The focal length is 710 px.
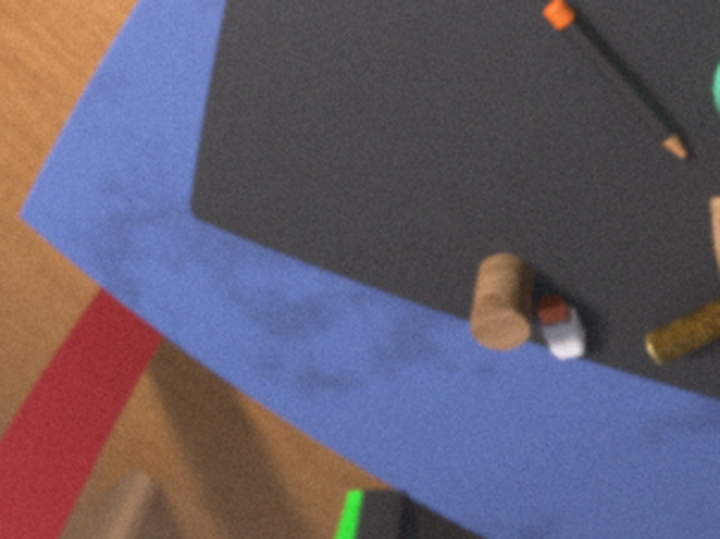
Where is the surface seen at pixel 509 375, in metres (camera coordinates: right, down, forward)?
(0.087, 0.064, 0.413)

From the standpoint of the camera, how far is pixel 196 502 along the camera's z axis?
2.517 m

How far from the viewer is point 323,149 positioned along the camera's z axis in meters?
0.339

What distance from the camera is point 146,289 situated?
44.3cm

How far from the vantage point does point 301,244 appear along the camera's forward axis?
15.03 inches

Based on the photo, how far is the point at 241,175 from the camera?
0.362 metres

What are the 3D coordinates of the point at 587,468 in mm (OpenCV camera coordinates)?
(151, 141, 459)

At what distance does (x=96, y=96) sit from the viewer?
35.7cm

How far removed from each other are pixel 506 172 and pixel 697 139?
0.295ft

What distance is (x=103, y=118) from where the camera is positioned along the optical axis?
14.37 inches

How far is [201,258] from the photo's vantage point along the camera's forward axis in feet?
1.351

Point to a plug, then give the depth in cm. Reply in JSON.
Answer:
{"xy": [561, 327], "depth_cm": 35.7}
